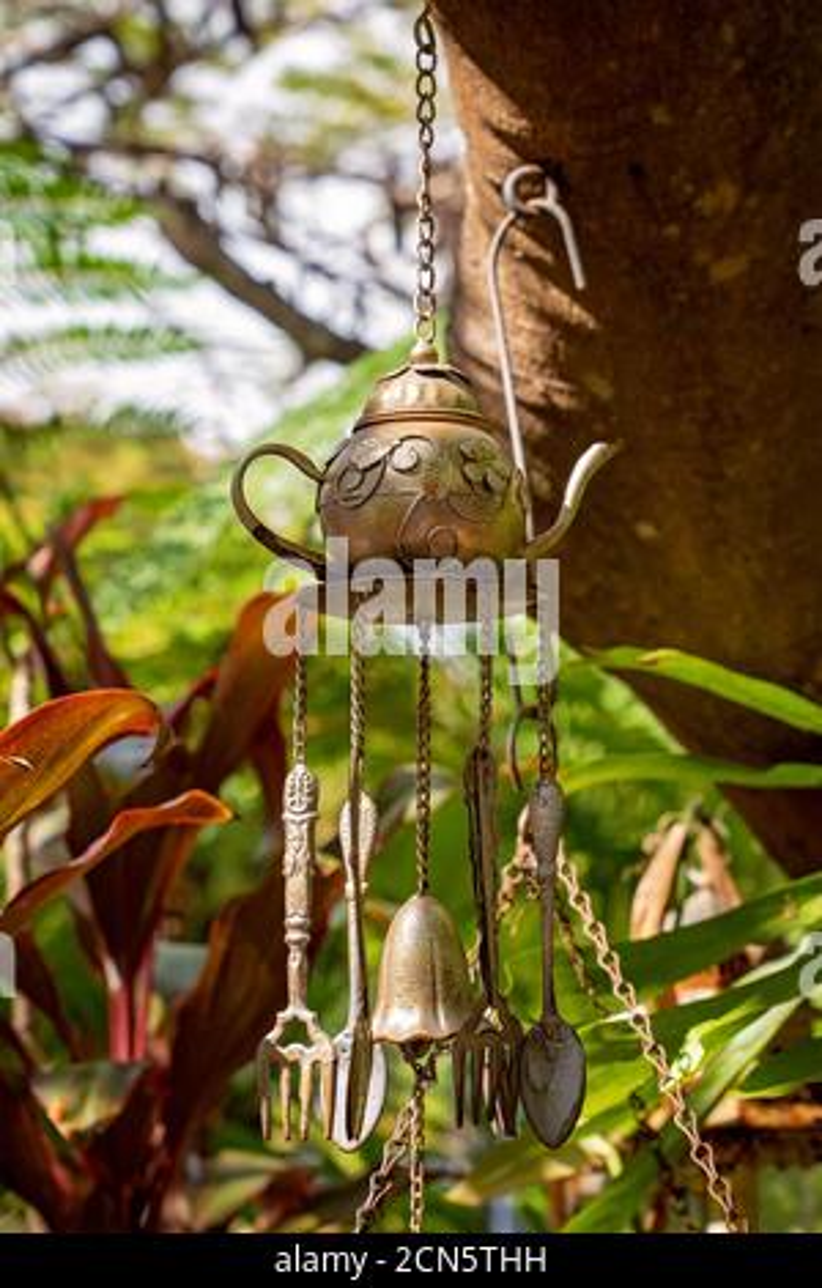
Input: Could you tell me the width of the metal bell?
Output: about 3.1 cm
Input: How long is the hanging spoon at x=552, y=1031 physically?
Output: about 13.0 cm
Input: Please give distance of the teapot lid at x=423, y=393 from the metal bell at x=423, y=976.
Output: about 21.0 cm
Input: Determine whether the metal bell or the metal teapot is larger by longest dimension.
Output: the metal teapot
Input: Please tell me how long the metal utensil at x=491, y=1015 is.
Output: about 13.3 cm
